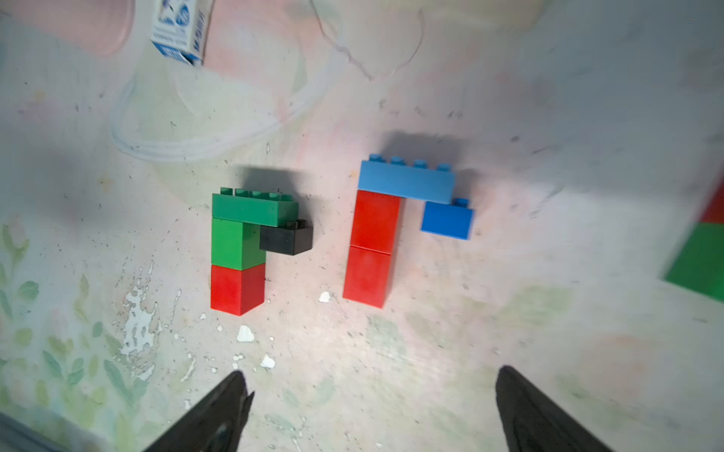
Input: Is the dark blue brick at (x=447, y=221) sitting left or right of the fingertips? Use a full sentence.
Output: The dark blue brick at (x=447, y=221) lies to the gripper's right.
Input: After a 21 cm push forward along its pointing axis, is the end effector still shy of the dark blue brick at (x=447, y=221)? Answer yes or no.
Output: no
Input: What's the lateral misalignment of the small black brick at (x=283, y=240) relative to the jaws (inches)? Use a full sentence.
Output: Relative to the jaws, the side-to-side position of the small black brick at (x=283, y=240) is 2.7 in left.
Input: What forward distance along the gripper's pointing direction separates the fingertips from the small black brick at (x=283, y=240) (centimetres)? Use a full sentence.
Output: Only counting the approach direction, the small black brick at (x=283, y=240) is forward of the fingertip plane by 12.0 cm.
